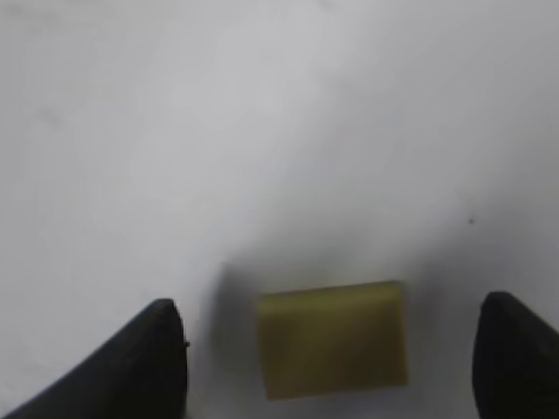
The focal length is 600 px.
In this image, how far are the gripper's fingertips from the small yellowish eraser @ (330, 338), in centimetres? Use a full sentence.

The straight-line distance between the gripper tips and the small yellowish eraser @ (330, 338) is 0.4 cm.

